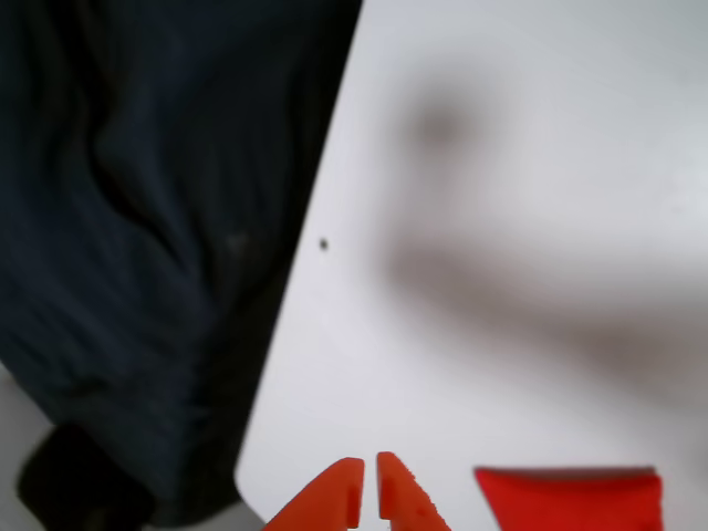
Q: Depth comparison between pixel [382, 319] and pixel [197, 408]: which is farther?
A: pixel [197, 408]
Q: Depth comparison between pixel [614, 508] and pixel [210, 220]: which is farther?
A: pixel [210, 220]
Q: What's the distance to pixel [458, 134] from the camera position (cm)? Leave out the unit.
A: 21.6
